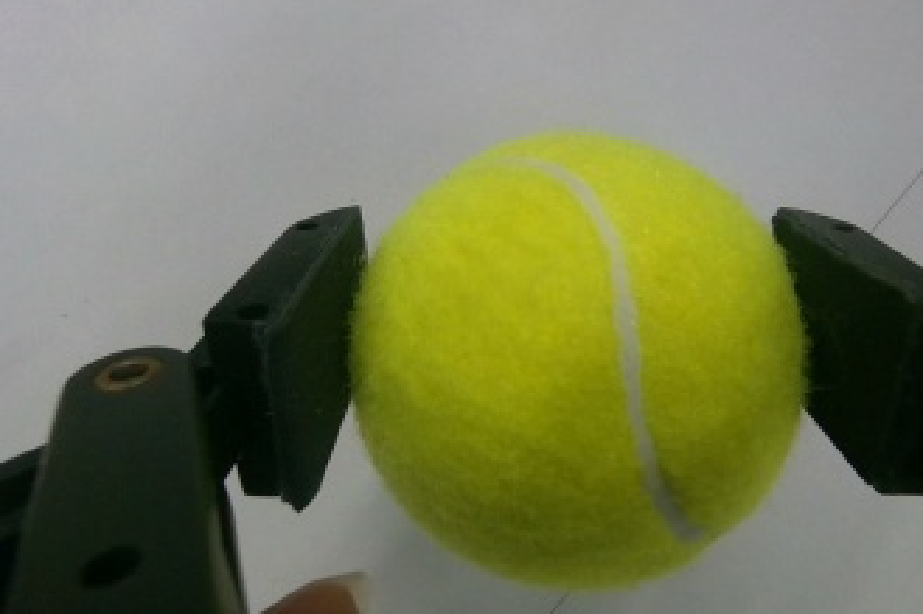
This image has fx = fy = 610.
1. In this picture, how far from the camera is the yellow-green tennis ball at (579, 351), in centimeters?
7.6 cm from the camera.
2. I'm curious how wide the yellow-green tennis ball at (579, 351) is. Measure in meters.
I'd say 0.069 m.
